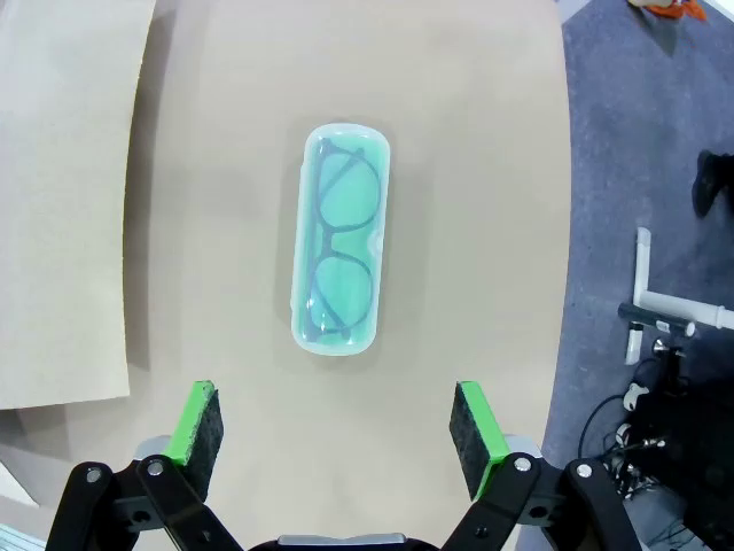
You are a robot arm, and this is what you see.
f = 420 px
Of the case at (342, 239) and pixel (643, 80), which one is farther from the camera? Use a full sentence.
Ranking pixel (643, 80) and the case at (342, 239) by depth, the farther comes out as pixel (643, 80).
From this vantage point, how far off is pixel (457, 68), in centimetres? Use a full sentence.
Looking through the camera, pixel (457, 68) is about 29.8 centimetres away.
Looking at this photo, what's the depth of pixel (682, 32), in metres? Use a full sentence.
The camera is separated from pixel (682, 32) by 1.152 metres.
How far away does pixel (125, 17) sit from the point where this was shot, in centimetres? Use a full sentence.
Relative to the camera, pixel (125, 17) sits at a depth of 23.0 centimetres.
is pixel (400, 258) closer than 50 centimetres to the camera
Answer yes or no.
yes
